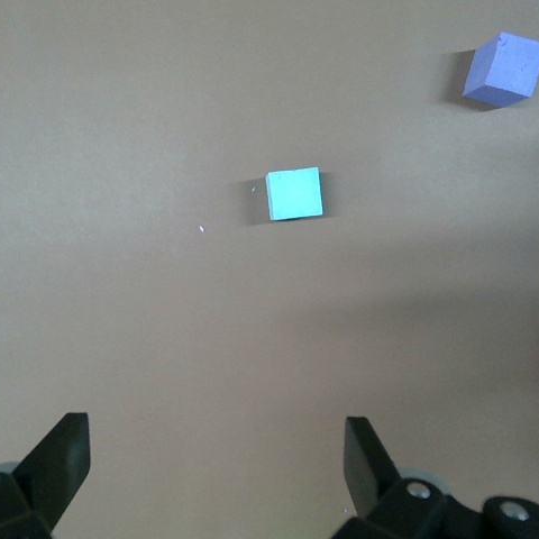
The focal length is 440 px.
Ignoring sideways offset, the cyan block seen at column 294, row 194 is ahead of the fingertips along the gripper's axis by 39 centimetres.
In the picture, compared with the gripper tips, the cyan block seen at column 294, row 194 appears higher.
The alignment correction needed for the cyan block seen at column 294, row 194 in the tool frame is 7 centimetres right and 13 centimetres up.
